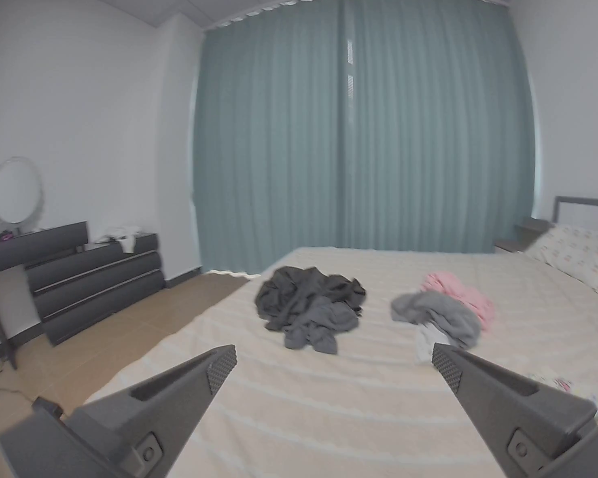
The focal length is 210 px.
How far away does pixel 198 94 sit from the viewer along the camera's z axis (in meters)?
1.96

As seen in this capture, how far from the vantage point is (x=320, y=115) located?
5.260 feet

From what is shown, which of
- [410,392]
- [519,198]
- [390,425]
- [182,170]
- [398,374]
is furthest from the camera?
[182,170]

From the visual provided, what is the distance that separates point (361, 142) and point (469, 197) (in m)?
1.01

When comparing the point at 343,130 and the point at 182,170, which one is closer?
the point at 343,130

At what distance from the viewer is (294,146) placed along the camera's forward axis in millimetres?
1728

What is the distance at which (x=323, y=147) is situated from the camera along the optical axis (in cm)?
164.9

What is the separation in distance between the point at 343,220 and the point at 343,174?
378mm

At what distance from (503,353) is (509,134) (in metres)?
1.87

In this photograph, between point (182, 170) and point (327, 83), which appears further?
point (182, 170)

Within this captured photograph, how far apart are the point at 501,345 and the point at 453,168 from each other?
4.923 ft

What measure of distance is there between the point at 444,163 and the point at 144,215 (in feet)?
8.68

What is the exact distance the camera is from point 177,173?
1.97 m

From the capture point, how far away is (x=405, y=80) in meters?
1.32

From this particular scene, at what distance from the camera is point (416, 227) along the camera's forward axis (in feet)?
5.04

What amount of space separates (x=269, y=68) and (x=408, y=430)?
2.43 meters

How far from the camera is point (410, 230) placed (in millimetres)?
1558

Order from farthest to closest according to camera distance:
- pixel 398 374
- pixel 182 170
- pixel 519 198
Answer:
1. pixel 182 170
2. pixel 519 198
3. pixel 398 374

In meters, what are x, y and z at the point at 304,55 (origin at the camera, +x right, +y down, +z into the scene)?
(-0.013, -1.655, 1.536)

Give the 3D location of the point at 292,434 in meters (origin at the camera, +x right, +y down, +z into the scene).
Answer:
(-0.022, 0.309, 0.259)

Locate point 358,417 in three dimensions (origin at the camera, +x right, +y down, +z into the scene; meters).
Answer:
(0.089, 0.302, 0.273)

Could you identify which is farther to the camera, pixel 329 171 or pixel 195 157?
pixel 195 157

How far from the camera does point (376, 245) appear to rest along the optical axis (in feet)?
5.51
